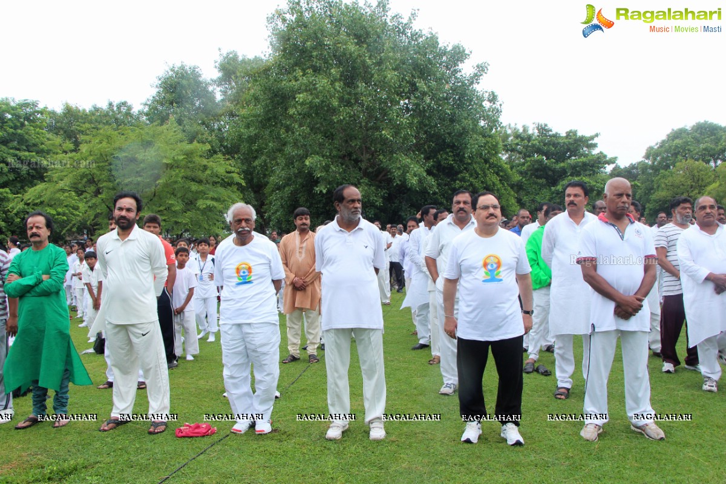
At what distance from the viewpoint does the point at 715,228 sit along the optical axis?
6.21 metres

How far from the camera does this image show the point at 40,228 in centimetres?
561

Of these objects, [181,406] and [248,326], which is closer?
[248,326]

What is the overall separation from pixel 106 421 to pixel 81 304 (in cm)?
1077

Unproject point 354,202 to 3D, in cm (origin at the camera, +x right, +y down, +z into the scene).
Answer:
(-8, -36, 496)

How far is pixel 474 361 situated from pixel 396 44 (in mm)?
23868

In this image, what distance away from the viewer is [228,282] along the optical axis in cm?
528

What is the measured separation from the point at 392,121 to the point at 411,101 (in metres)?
2.27

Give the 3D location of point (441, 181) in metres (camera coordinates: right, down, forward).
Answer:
(3.89, -2.97, 27.20)

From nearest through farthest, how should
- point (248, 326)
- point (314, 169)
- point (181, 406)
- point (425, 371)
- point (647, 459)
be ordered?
point (647, 459) → point (248, 326) → point (181, 406) → point (425, 371) → point (314, 169)

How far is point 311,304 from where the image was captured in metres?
8.33

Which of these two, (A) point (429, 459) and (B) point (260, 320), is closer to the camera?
(A) point (429, 459)

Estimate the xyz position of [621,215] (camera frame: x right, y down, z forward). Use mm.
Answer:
(2222, -232, 4754)

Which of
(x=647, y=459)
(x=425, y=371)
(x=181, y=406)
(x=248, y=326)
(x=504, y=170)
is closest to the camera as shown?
(x=647, y=459)

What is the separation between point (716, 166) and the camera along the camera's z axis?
57.6 metres

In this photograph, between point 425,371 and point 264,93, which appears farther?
point 264,93

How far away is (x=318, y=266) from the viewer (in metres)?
5.28

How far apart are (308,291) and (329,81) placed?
17.0m

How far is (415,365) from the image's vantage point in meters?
7.73

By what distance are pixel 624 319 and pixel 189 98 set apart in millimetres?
40060

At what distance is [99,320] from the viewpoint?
5930 mm

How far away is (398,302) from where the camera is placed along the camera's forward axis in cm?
1625

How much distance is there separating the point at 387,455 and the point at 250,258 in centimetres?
218
